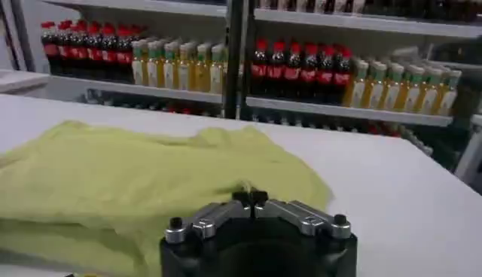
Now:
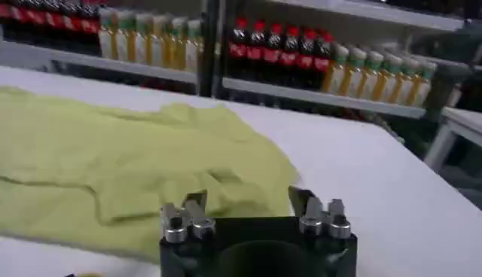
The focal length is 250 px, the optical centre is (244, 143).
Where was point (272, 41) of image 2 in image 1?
[292, 59]
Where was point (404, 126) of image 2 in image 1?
[430, 135]
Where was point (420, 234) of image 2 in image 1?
[454, 248]
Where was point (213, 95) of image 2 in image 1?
[238, 114]
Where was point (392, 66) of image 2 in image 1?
[415, 76]
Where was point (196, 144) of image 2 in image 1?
[232, 165]
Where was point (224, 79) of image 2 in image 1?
[248, 98]
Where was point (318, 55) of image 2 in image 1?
[338, 70]
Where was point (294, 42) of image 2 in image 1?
[314, 59]
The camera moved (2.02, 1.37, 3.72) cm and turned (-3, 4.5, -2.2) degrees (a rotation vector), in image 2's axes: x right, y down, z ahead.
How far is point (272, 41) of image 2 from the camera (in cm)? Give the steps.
Same point in image 1: (292, 59)
Lens distortion: small
With the camera's turn undone = (292, 59) rotated by (3, -4.5, 2.2) degrees = (276, 47)
Shift in y = 47 - 41 = 6 px, too small to triangulate
Depth by eye: about 101.3 cm
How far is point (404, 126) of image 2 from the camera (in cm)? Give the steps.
Same point in image 1: (430, 135)
Lens distortion: small
With the camera's turn undone = (430, 135) rotated by (3, -4.5, 2.2) degrees = (402, 129)
Shift in y = 129 - 126 = 3 px, too small to triangulate
Depth by eye: about 122.3 cm
